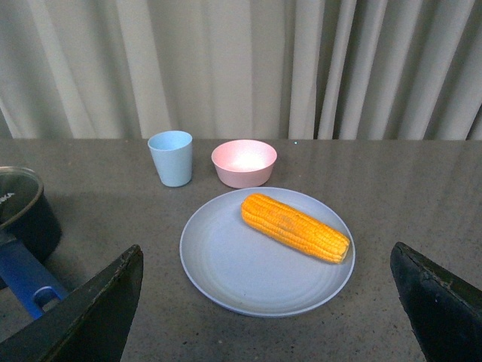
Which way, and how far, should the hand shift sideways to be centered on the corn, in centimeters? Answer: right 4.1 cm
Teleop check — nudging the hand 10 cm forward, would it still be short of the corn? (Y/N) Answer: Y
